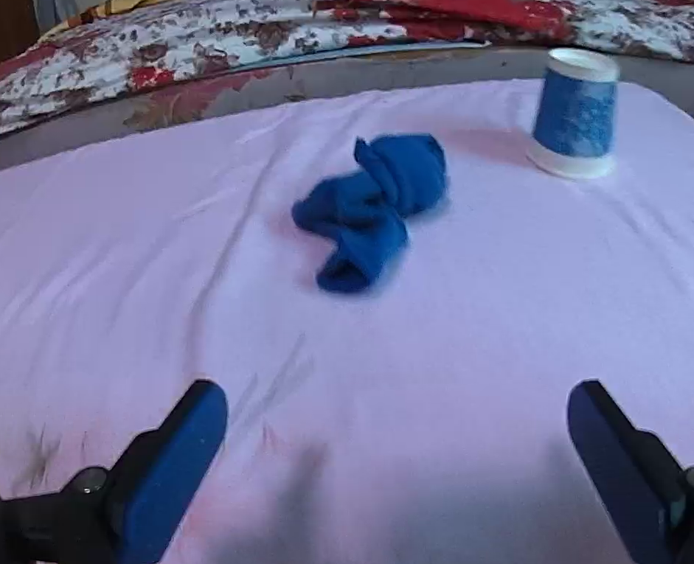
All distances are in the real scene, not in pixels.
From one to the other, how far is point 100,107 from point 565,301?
1.740 feet

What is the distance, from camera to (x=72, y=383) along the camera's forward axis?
0.205 metres

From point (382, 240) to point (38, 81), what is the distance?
53.4 cm

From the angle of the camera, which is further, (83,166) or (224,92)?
(224,92)

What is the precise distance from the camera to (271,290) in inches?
9.53

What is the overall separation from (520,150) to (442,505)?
279mm

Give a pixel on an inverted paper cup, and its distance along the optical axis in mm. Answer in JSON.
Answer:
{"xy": [575, 120], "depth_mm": 269}

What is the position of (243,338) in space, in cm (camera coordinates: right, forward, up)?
(-5.2, 22.0, -2.8)

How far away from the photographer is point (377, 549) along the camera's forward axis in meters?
0.140

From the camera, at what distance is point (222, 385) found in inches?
7.86

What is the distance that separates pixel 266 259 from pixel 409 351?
0.105 m

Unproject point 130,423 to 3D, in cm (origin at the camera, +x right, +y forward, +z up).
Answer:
(-10.2, 18.7, -6.6)

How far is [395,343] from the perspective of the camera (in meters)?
0.208

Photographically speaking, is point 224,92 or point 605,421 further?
point 224,92

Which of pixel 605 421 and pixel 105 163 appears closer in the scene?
pixel 605 421

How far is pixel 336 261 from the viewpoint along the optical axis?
235 millimetres

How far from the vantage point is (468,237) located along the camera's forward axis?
25.8cm

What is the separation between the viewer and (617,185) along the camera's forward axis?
0.926 feet
